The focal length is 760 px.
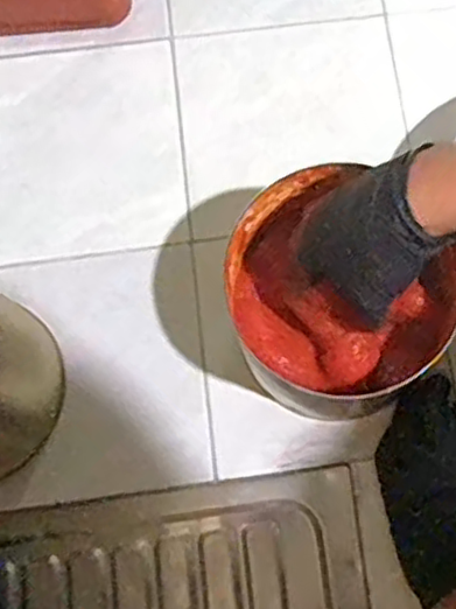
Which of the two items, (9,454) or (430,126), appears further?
(430,126)

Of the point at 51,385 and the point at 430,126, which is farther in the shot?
the point at 430,126

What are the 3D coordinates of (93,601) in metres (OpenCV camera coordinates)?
(-0.101, 0.227, 0.609)

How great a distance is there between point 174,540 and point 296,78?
16.22 inches

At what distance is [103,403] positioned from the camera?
62.7 cm

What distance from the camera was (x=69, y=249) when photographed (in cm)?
66.0

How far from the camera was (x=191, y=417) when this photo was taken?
24.56 inches

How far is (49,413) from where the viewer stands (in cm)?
60.2

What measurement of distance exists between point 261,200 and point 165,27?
0.28m

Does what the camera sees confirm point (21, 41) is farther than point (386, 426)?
Yes

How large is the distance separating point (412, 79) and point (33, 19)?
1.145 ft

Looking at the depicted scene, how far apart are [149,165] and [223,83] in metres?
0.10

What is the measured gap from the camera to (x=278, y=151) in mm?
670

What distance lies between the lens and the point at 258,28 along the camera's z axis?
704 millimetres

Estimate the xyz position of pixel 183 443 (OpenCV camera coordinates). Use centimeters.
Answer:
(-3.4, 11.1, 62.1)

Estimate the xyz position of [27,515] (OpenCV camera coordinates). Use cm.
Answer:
(-15.2, 16.1, 61.3)

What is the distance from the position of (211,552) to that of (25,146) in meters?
0.38

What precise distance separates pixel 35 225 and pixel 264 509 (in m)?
0.30

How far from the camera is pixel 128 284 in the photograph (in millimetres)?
646

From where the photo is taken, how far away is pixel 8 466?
23.91 inches

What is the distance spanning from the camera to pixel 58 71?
0.70 meters
